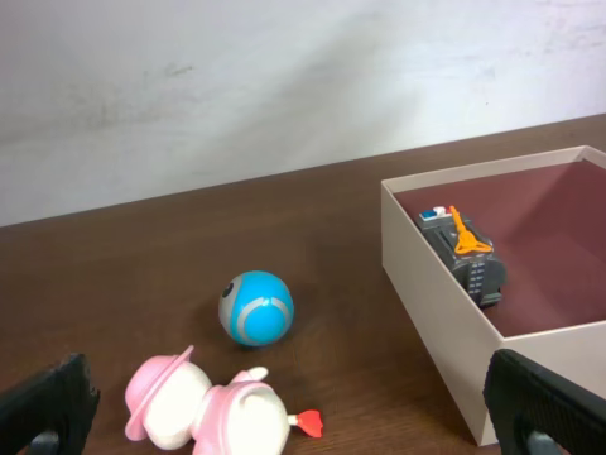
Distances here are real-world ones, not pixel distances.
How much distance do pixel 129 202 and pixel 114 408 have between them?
37.7 centimetres

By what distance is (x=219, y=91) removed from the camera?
56.3 cm

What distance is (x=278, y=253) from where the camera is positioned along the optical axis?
45.1 cm

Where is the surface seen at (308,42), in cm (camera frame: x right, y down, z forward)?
(0.7, -24.9, 55.2)

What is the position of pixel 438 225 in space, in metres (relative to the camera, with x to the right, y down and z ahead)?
(0.109, -0.001, 0.331)

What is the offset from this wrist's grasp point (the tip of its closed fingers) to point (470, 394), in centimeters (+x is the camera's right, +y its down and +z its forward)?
(10.4, 6.8, 15.4)

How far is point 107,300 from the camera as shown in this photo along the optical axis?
413 millimetres

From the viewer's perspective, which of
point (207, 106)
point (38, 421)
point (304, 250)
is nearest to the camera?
point (38, 421)

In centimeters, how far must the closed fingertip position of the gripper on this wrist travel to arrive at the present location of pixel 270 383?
22.4

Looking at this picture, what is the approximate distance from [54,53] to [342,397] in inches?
20.67

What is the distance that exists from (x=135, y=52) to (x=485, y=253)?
47.8cm

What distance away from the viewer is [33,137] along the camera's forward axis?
0.546m

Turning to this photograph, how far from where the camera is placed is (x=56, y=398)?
0.079 meters

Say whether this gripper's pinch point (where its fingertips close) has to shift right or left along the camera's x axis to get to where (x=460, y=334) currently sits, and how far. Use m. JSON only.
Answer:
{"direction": "right", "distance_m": 0.097}

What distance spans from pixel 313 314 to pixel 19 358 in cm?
26.3

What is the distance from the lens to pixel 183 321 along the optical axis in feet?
1.220

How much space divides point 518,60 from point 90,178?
0.659m

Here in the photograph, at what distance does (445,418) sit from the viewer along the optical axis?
0.868 feet

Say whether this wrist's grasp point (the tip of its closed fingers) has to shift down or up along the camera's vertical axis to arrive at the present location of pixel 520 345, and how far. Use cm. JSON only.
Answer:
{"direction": "down", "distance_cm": 2.5}

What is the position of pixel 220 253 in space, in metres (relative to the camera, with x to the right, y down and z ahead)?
(-0.094, 0.029, 0.464)

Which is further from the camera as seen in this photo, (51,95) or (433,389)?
(51,95)

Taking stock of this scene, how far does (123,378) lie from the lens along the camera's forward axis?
32.2 cm

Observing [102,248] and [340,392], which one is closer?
[340,392]

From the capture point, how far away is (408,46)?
57.9cm

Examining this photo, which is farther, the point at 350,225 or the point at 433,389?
the point at 350,225

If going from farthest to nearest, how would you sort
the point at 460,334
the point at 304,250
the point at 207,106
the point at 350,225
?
the point at 207,106
the point at 350,225
the point at 304,250
the point at 460,334

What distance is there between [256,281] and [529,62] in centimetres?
56.9
